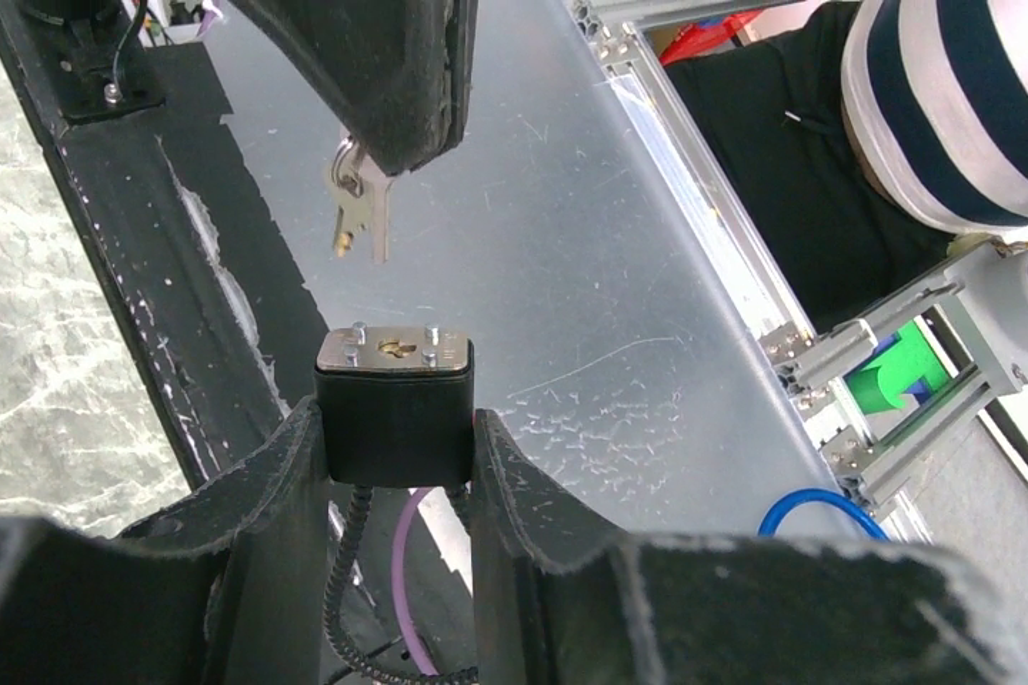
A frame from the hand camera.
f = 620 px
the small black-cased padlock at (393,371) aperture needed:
0.031 meters
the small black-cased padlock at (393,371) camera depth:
0.121 meters
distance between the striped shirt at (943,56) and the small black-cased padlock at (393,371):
0.877 meters
